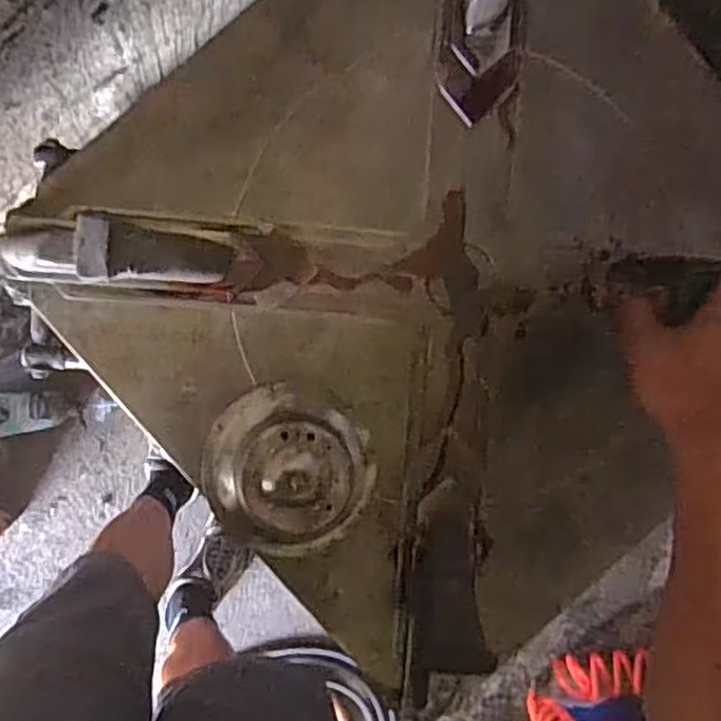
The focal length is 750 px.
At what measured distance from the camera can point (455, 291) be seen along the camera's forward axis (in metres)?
0.651

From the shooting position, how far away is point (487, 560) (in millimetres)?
659

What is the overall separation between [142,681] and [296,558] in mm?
245

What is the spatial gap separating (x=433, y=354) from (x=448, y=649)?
9.86 inches

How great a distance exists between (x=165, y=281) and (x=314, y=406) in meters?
0.162

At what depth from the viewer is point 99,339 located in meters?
0.595

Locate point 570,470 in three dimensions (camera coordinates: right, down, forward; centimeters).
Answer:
(17.8, 9.7, 67.9)

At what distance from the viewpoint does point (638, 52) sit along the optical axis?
2.210 feet

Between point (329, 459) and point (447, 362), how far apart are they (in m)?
0.139

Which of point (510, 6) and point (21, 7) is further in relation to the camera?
point (510, 6)

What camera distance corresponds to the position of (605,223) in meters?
0.690

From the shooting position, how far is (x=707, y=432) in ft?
1.598

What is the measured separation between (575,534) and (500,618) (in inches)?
3.97

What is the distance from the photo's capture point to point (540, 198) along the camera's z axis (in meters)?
0.666

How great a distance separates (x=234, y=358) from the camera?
0.615 metres

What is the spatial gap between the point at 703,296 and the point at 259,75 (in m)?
0.376

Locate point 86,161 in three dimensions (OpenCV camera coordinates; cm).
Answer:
(-22.0, -15.8, 57.1)

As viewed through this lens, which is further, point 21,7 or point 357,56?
point 357,56

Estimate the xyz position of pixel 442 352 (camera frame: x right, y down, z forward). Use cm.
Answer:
(6.6, -0.7, 65.5)

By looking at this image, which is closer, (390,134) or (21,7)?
(21,7)

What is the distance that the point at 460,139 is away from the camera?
25.53 inches
